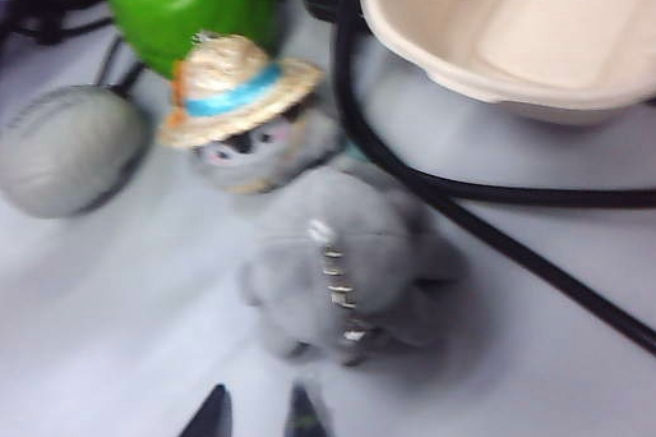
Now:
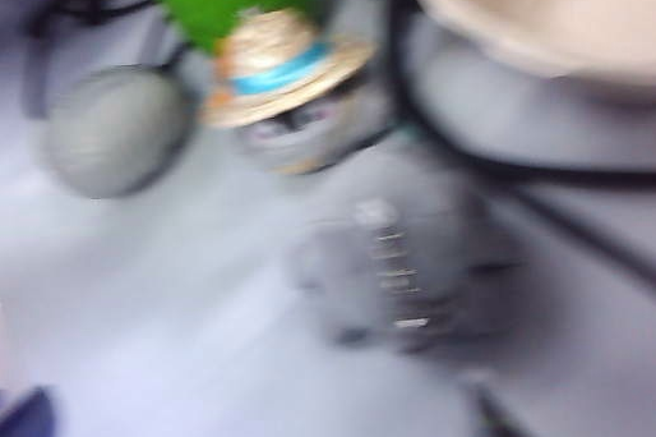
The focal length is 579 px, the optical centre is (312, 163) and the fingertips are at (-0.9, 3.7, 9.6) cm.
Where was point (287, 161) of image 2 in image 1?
[239, 181]
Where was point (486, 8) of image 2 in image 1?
[426, 35]
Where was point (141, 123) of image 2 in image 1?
[95, 143]
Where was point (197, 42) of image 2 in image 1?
[152, 64]
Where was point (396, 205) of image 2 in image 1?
[340, 223]
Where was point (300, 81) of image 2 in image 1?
[253, 103]
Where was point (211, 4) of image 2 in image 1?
[166, 28]
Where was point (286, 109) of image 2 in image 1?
[239, 131]
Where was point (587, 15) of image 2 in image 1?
[521, 42]
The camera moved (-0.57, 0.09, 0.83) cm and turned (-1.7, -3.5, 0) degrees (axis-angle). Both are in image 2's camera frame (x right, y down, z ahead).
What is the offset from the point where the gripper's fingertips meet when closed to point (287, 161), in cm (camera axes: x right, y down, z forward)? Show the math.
Same point in image 1: (239, 181)
Lens distortion: small, but there's too little parallax to triangulate reliably
Estimated depth ≈ 23.9 cm
Right of the camera = (x - centre x) · depth / focal length = (287 - 312) · 23.9 / 579 = -1.0 cm
Down from the camera = (y - centre y) · depth / focal length = (161 - 163) · 23.9 / 579 = -0.1 cm
From the fingertips = (right, down, depth) - fingertips = (-1.0, -0.1, 23.9) - (-0.9, 3.7, 9.6) = (-0.1, -3.8, 14.3) cm
Between the fingers? no
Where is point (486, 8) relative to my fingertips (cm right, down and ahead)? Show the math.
Same point in image 1: (426, 35)
Lens distortion: small
With the camera's turn undone = (426, 35) rotated by (1.7, 3.5, 0) degrees = (464, 15)
Parallax in x = 464 - 486 = -22 px
Pixels from centre = 464 - 312 = 152 px
Depth = (focal length · move right - pixels from centre · move ahead) / parallax = (579 · (-0.57) - 152 · 0.83) / (-22) = (-330.03 - 126.16) / (-22) = -456.19 / (-22) = 20.7 cm
Right of the camera = (x - centre x) · depth / focal length = (486 - 312) · 20.7 / 579 = 6.2 cm
Down from the camera = (y - centre y) · depth / focal length = (8 - 163) · 20.7 / 579 = -5.5 cm
From the fingertips = (right, down, depth) - fingertips = (6.2, -5.5, 20.7) - (-0.9, 3.7, 9.6) = (7.1, -9.2, 11.1) cm
Between the fingers? no
